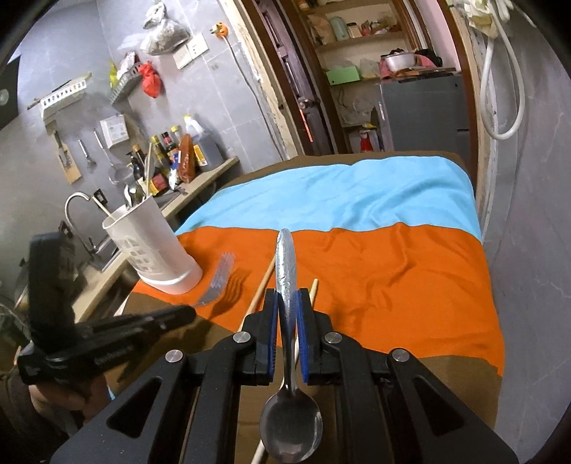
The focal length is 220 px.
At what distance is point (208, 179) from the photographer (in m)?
0.716

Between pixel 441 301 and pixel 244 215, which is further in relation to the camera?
pixel 244 215

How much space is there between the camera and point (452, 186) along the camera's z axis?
22.5 centimetres

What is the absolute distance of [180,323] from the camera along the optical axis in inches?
6.77

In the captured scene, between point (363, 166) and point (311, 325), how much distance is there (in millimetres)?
297

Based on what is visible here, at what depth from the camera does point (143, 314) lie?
171mm

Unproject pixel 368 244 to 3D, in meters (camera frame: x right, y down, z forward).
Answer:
(0.092, 0.007, 0.225)

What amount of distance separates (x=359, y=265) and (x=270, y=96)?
674 mm

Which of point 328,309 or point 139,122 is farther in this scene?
point 139,122

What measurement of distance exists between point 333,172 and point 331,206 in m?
0.082

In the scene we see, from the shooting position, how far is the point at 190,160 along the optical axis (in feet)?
2.535

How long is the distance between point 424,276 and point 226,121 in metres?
0.832

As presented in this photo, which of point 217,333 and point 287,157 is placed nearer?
point 217,333

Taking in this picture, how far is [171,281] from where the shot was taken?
263 mm

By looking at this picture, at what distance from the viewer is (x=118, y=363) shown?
0.092 meters

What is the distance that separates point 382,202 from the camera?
0.257m

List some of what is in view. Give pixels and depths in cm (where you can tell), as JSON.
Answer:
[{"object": "white utensil holder", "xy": [150, 243], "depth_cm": 23.1}, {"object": "spoon", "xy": [290, 425]}, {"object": "faucet", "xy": [67, 206]}]

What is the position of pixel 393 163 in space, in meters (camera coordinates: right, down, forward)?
(0.168, -0.114, 0.291)
